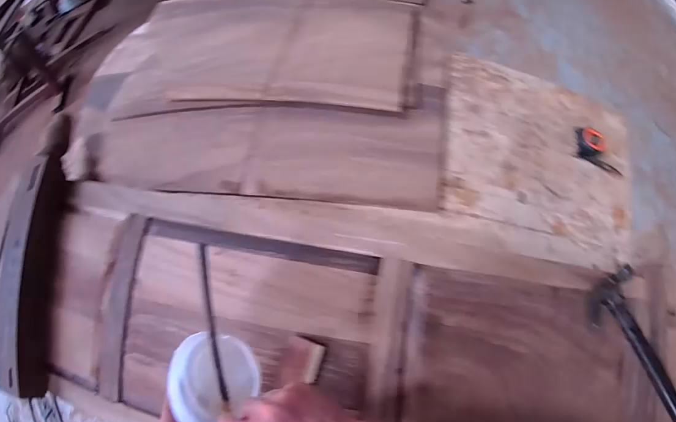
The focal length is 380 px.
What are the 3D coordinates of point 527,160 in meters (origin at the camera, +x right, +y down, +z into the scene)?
(0.354, -0.105, 0.650)

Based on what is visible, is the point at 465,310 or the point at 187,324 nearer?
the point at 465,310

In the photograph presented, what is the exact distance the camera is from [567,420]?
0.431 m

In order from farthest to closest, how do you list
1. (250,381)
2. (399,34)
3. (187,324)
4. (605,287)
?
1. (399,34)
2. (187,324)
3. (605,287)
4. (250,381)

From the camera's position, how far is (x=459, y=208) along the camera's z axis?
0.613 metres

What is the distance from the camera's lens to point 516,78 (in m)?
0.722

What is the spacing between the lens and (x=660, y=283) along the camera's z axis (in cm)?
48.4

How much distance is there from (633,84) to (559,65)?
2.021 ft

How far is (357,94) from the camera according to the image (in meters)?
0.637

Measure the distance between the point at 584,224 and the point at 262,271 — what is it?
576mm

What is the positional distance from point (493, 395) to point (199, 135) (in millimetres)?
667

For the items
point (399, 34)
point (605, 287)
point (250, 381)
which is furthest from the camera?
point (399, 34)

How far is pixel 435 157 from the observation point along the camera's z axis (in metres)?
0.630

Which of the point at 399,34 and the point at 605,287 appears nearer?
the point at 605,287

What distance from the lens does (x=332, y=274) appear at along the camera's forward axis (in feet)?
1.749

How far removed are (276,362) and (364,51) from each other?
552 mm

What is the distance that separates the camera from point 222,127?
2.185 ft

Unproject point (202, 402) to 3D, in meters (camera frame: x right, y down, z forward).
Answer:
(-0.172, 0.203, 0.373)

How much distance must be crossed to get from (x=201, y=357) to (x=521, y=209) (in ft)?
1.841

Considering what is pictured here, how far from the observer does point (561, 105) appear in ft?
2.287

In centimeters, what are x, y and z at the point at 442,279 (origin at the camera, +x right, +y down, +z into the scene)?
(15.2, 10.0, 52.6)

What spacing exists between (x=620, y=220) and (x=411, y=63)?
0.535 metres
